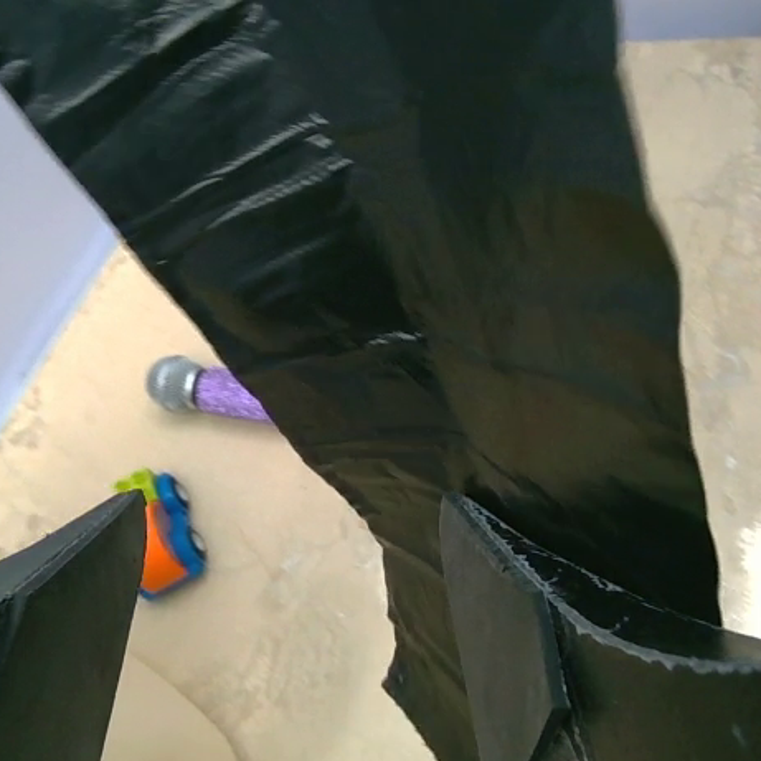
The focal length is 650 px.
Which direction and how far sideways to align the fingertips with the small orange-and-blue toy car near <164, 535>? 11.1 cm to the left
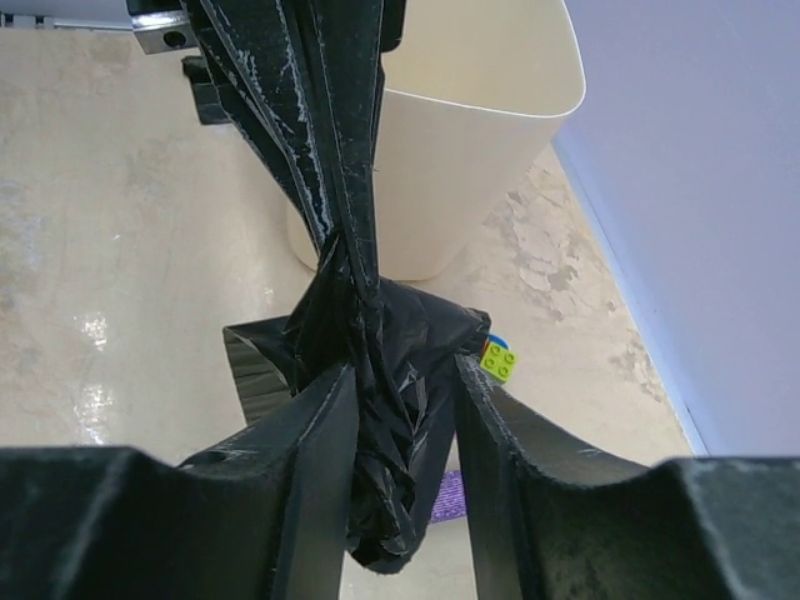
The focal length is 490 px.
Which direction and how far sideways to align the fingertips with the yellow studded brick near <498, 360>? 8.9 cm to the right
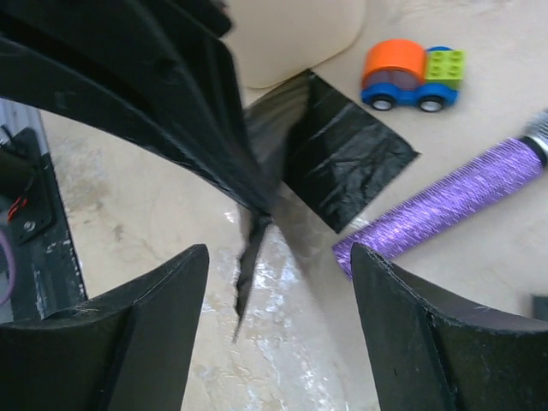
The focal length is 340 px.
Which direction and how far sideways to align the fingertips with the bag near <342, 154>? 6.8 cm to the right
